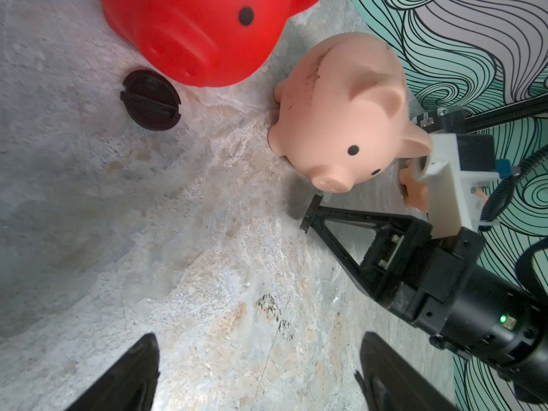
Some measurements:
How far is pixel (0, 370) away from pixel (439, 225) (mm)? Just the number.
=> 281
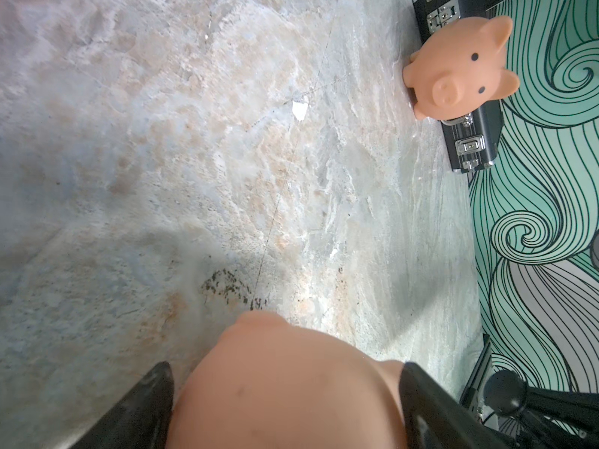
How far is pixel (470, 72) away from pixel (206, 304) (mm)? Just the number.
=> 370
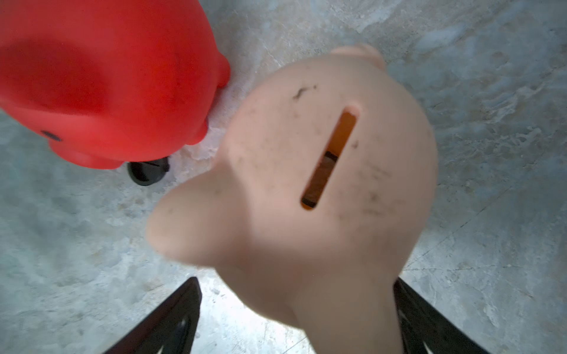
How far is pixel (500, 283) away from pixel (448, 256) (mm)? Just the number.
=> 37
